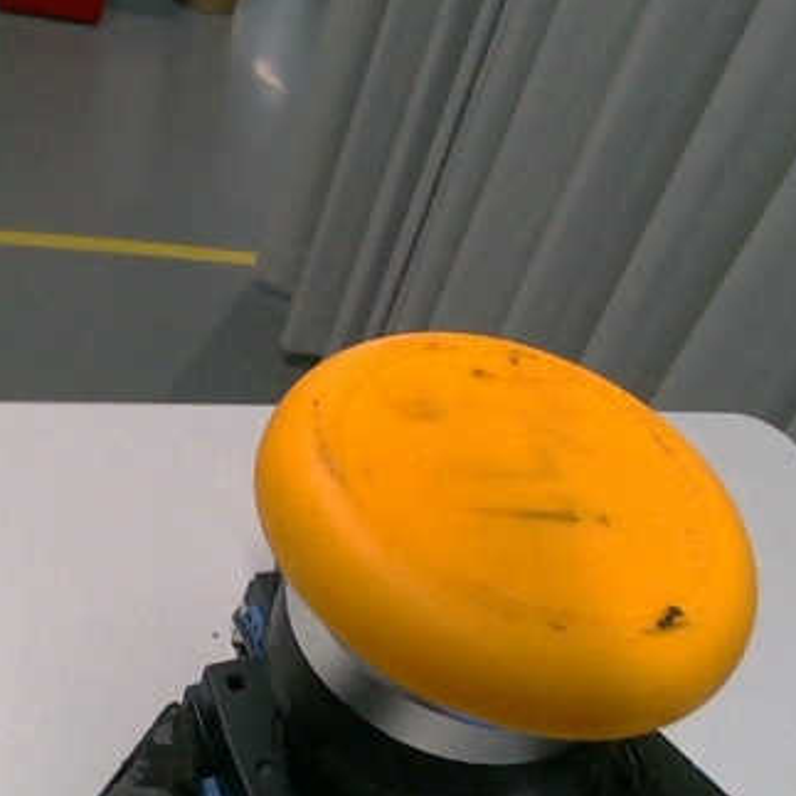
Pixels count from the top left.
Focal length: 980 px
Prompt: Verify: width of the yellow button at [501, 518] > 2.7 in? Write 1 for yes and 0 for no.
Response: 0

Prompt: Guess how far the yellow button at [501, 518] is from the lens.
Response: The depth is 3 in.

